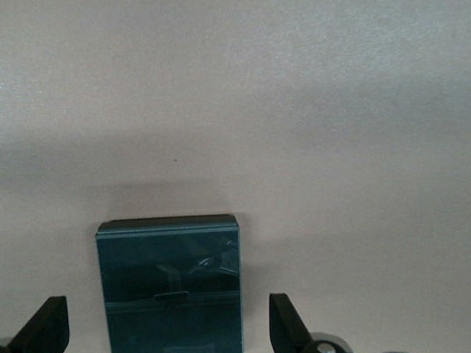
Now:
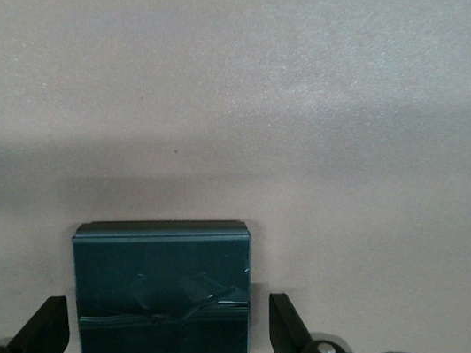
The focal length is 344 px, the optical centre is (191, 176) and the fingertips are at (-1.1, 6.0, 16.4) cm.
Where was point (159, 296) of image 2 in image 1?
[169, 283]
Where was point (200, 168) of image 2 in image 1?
[196, 173]
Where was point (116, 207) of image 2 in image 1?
[128, 208]
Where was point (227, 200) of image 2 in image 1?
[219, 198]
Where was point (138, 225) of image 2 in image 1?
[147, 221]
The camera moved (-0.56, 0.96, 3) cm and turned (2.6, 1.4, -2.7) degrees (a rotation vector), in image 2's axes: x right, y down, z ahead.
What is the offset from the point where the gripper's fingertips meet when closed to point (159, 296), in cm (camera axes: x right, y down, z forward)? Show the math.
Match in image 1: (169, 283)
Lens distortion: small
With the camera's turn undone = (169, 283) rotated by (-2.6, -1.4, 2.7) degrees = (155, 299)
Shift in x = 155 − 159 = -4 px, too small to triangulate
Estimated depth ≈ 13.8 cm
Right of the camera = (x − centre x) × depth ÷ focal length = (159 − 191) × 13.8 ÷ 344 = -1.3 cm
Down from the camera = (y − centre y) × depth ÷ focal length = (296 − 176) × 13.8 ÷ 344 = 4.8 cm
From the fingertips = (right, down, depth) − fingertips = (-1.3, 4.8, 13.8) − (-1.1, 6.0, 16.4) = (-0.2, -1.2, -2.6) cm
Between the fingers? maybe
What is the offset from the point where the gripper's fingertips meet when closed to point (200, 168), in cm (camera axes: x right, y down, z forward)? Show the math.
Match in image 1: (196, 173)
Lens distortion: small
With the camera's turn undone = (196, 173) rotated by (-2.6, -1.4, 2.7) degrees = (187, 189)
Shift in y = 189 − 168 = 21 px
Pixels from centre = 189 − 176 = 13 px
Depth = (focal length × move down − pixels from centre × move ahead) ÷ shift = (344 × 0.96 − 13 × 3) ÷ 21 = (330.24 − 39) ÷ 21 = 291.24 ÷ 21 = 13.9 cm
Right of the camera = (x − centre x) × depth ÷ focal length = (200 − 191) × 13.9 ÷ 344 = 0.4 cm
Down from the camera = (y − centre y) × depth ÷ focal length = (168 − 176) × 13.9 ÷ 344 = -0.3 cm
From the fingertips = (right, down, depth) − fingertips = (0.4, -0.3, 13.9) − (-1.1, 6.0, 16.4) = (1.5, -6.3, -2.5) cm
Between the fingers? no
